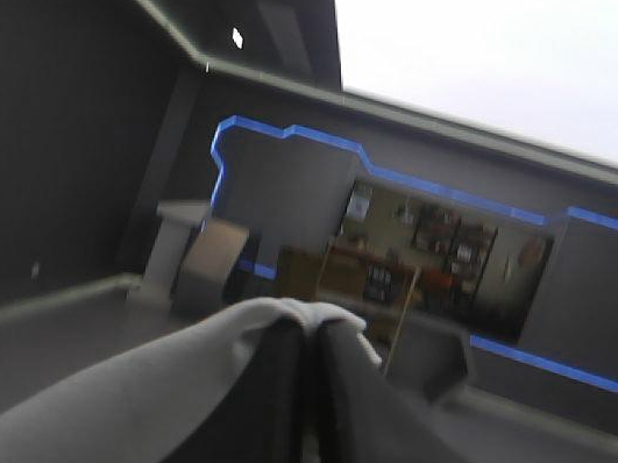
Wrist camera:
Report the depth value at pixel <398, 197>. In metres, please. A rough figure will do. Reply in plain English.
The picture puts pixel <398, 197> at a depth of 6.0 m.
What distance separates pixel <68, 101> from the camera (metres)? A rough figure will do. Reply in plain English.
Pixel <68, 101> sits 4.2 m from the camera.
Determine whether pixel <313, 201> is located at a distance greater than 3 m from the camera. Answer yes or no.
yes
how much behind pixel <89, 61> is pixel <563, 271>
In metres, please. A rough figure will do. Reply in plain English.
The offset in depth of pixel <563, 271> relative to pixel <89, 61> is 1.6 m.
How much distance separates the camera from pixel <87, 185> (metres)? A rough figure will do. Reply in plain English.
The picture puts pixel <87, 185> at a depth of 5.0 m.
